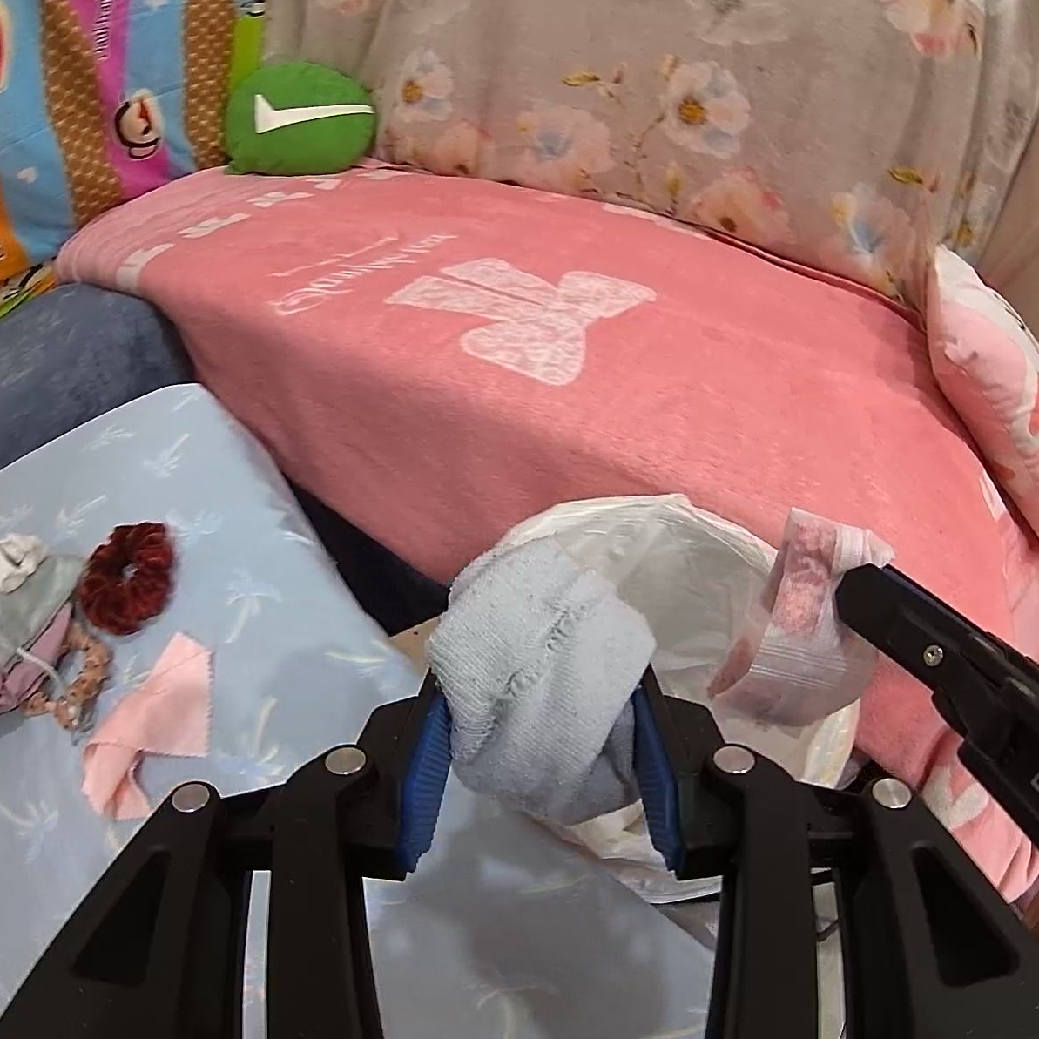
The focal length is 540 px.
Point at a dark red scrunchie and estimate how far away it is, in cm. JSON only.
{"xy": [126, 575], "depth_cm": 27.1}
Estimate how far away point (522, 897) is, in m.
0.204
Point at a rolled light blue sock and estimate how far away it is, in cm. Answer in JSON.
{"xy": [531, 640], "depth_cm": 9.6}
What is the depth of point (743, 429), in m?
0.423
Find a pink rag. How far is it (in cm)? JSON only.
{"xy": [157, 718], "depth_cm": 21.6}
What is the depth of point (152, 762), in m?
0.207
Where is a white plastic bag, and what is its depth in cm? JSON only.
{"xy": [713, 563], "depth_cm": 38.8}
